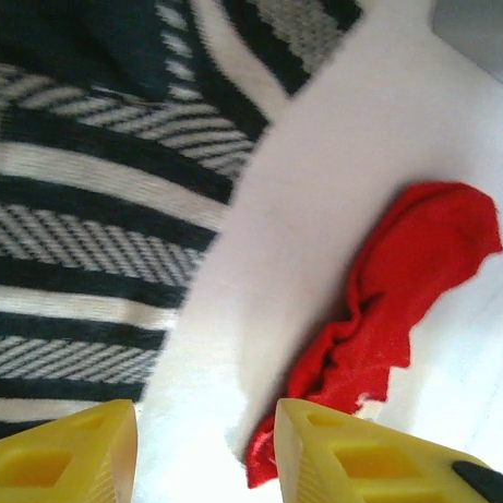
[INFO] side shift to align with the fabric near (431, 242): 12.1 cm right
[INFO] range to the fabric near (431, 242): 22.5 cm
